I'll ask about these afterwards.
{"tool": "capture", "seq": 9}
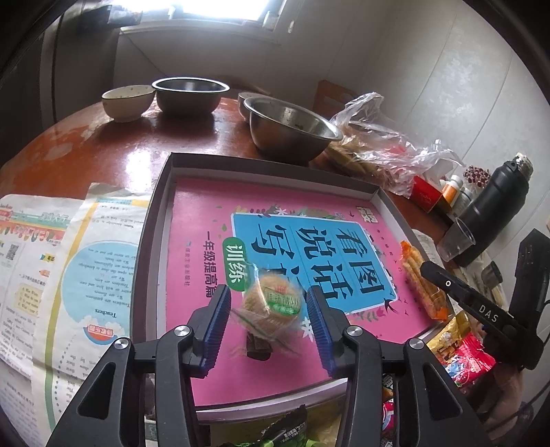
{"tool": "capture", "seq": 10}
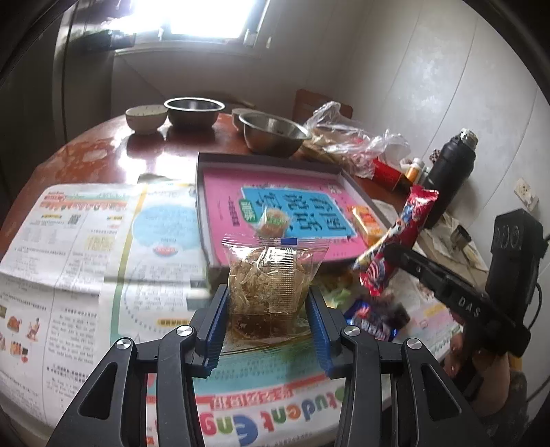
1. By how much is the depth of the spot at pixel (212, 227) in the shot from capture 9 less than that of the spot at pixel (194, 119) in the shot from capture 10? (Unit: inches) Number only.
10.0
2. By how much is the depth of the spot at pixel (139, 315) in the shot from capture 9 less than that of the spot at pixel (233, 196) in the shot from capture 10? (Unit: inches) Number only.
8.0
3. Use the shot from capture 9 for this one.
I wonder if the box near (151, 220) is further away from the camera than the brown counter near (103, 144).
No.
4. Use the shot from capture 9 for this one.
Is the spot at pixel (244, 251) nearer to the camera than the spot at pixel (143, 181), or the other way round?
spot at pixel (244, 251)
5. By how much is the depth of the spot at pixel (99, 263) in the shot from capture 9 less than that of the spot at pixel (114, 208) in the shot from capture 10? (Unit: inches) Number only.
4.0
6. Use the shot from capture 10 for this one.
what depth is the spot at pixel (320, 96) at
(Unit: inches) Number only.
42.8
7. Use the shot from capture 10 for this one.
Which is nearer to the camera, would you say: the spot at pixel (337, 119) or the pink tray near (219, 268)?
pink tray near (219, 268)
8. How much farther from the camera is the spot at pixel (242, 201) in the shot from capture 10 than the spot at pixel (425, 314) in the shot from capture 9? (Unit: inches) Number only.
4.1
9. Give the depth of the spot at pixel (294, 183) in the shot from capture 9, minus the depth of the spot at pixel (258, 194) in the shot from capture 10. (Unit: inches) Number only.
-2.6
